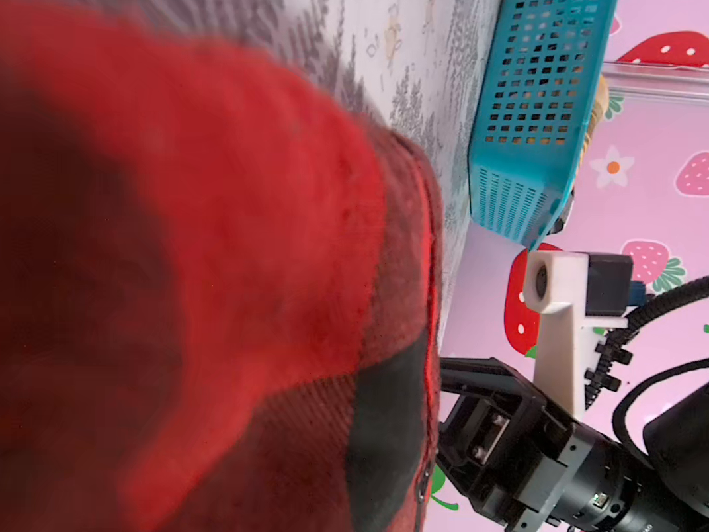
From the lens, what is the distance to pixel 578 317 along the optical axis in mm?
218

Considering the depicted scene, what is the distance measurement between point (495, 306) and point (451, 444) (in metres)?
0.545

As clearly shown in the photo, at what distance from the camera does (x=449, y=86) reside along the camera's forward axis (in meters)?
0.281

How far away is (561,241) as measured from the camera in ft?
2.379

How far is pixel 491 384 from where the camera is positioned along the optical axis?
23.7 cm

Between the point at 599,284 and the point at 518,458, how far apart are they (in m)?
0.090

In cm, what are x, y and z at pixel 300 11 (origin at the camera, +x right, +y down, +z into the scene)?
(-1.1, -4.9, 10.2)

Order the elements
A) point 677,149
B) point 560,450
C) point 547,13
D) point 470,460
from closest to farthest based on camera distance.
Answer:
point 560,450 < point 470,460 < point 547,13 < point 677,149

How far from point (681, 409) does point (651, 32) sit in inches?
23.42

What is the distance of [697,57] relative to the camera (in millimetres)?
670

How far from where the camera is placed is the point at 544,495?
202 mm

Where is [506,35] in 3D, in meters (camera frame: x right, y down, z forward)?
(0.155, -0.213, 0.484)

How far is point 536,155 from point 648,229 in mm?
377

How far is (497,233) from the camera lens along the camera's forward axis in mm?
751

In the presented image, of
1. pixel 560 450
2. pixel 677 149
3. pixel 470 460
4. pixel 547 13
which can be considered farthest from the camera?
pixel 677 149

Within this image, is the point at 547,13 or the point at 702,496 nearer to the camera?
the point at 702,496

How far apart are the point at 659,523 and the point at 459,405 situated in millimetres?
123

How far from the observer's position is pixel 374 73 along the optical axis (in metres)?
0.150

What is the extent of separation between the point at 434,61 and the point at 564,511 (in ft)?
0.718

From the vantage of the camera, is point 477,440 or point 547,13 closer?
point 477,440

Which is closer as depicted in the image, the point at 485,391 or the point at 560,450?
the point at 560,450

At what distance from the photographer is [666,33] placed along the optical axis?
0.642 m

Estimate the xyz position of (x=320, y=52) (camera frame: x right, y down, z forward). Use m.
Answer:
(-0.008, -0.046, 0.113)
